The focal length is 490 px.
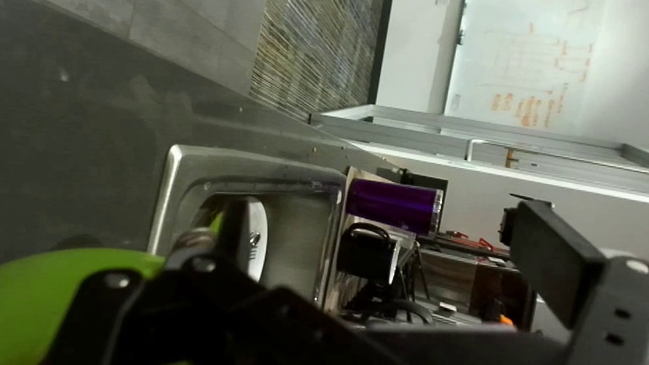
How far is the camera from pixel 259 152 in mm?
462

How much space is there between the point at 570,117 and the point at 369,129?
2384 mm

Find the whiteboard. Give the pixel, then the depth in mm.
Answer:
(533, 27), 4779 mm

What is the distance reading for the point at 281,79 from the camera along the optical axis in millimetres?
2736

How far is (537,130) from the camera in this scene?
188.25 inches

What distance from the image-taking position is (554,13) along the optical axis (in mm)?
4733

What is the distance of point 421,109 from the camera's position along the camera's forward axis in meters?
5.048

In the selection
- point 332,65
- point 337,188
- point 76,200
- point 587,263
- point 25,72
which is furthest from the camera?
point 332,65

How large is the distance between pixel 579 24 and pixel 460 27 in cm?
105.0

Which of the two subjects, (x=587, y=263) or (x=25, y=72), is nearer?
(x=587, y=263)

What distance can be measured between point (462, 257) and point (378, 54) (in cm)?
398.7

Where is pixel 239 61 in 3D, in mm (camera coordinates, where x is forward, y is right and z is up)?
(2182, -385, 547)

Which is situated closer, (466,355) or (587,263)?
(466,355)

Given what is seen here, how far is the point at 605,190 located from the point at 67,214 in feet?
7.606

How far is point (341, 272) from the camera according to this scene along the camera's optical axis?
921mm

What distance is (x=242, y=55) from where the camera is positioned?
7.213 ft

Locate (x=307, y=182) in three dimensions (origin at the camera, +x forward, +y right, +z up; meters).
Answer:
(0.627, -0.023, 0.001)

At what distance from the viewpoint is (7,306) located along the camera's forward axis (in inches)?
5.15
